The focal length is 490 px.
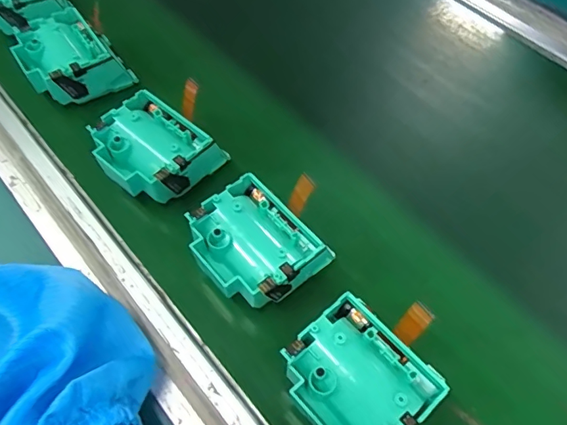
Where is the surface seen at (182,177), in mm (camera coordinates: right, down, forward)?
(-71, -25, 341)

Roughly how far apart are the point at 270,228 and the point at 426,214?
3.232 ft

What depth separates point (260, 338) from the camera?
1.030 ft

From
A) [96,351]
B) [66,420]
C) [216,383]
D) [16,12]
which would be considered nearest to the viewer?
[66,420]

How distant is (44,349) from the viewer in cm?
23.3

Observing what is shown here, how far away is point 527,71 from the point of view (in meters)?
0.99

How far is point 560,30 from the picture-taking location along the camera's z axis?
46.8 centimetres

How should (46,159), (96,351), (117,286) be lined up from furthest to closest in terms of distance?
(46,159) → (117,286) → (96,351)

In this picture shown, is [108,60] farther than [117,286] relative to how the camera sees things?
Yes

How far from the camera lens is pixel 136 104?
36.8 centimetres

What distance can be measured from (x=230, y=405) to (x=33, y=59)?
32.7 cm

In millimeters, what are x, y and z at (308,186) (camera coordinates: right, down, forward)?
(16, -16, 307)

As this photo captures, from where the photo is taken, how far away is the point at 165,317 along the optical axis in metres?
0.31

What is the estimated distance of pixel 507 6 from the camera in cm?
49.1

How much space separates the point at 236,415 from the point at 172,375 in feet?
0.15

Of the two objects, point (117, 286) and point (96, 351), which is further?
point (117, 286)

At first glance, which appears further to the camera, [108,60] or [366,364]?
[108,60]

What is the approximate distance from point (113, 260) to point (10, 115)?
179 millimetres

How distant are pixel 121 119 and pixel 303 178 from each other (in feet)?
0.50

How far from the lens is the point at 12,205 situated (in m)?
0.36

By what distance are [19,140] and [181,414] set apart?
25.9 centimetres

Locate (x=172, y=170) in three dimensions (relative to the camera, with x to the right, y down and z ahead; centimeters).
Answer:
(-7.6, -2.9, 32.9)

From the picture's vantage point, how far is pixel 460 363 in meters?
0.31
